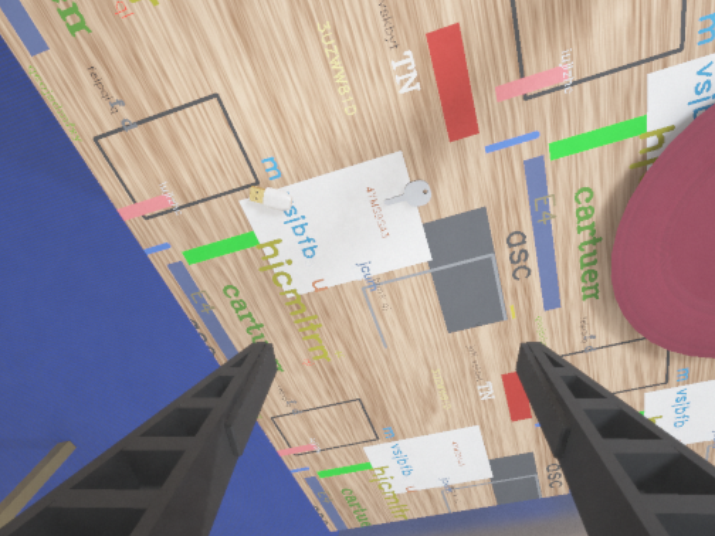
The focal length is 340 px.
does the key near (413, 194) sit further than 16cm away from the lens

yes

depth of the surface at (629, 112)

about 22.6cm

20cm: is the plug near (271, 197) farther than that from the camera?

yes

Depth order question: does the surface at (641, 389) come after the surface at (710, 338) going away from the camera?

yes

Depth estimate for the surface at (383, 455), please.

about 43.5cm

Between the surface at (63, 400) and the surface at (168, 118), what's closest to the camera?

the surface at (168, 118)

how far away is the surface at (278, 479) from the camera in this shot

about 160.9cm

